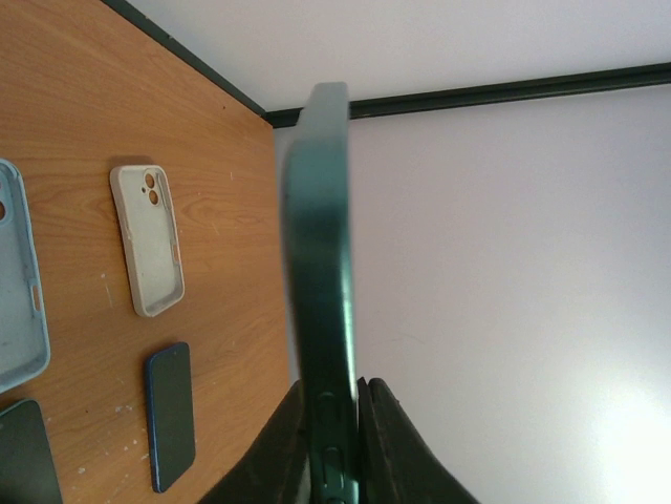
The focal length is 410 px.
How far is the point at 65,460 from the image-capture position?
31.9 cm

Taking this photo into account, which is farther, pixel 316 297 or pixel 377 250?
pixel 377 250

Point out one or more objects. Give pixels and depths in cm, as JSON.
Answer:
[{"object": "white case", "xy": [148, 239], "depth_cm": 42.5}, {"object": "blue phone", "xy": [170, 415], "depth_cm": 43.9}]

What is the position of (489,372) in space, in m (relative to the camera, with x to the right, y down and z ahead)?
(0.316, 0.239, 0.822)

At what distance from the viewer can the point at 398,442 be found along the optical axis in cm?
6.4

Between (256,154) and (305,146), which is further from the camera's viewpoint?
(256,154)

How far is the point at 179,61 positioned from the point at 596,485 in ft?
3.366

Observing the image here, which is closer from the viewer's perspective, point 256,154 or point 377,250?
point 256,154

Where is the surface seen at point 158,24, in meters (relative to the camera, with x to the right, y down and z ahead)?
(-0.209, -0.275, 0.488)

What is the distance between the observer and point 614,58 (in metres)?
0.665

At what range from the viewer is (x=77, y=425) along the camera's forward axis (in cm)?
33.0

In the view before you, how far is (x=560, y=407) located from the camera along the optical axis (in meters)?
0.796

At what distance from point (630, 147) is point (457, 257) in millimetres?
366

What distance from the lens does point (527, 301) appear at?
0.798m

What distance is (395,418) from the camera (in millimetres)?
72

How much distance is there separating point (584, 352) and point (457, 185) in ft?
1.318

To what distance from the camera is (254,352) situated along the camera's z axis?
0.689 metres

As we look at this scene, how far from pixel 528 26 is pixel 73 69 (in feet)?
1.766
